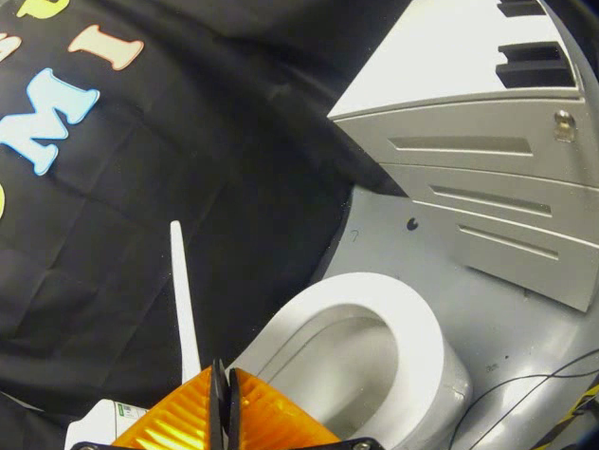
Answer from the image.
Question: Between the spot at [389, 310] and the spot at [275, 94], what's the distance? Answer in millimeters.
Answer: Approx. 1003 millimeters.

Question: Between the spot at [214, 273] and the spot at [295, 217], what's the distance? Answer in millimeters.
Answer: Approx. 393 millimeters.

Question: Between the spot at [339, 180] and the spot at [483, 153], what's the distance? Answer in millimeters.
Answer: Approx. 1050 millimeters.

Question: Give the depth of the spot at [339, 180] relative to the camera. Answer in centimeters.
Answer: Approx. 133.6 centimeters.

